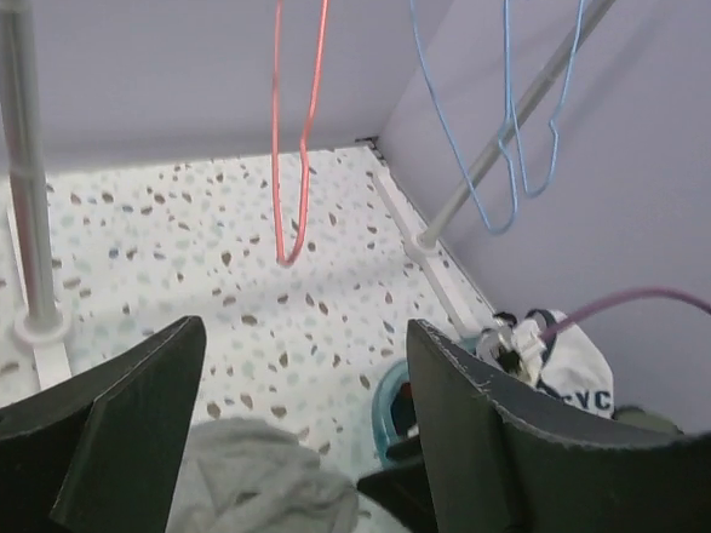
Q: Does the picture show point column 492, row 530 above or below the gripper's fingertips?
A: Point column 492, row 530 appears below the gripper's fingertips in the picture.
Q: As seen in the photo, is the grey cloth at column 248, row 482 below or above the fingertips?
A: In the photo, the grey cloth at column 248, row 482 is below the fingertips.
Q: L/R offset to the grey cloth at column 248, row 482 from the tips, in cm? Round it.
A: My estimate is 8 cm to the left.
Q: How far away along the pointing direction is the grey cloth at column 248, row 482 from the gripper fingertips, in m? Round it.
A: Looks like 0.06 m.
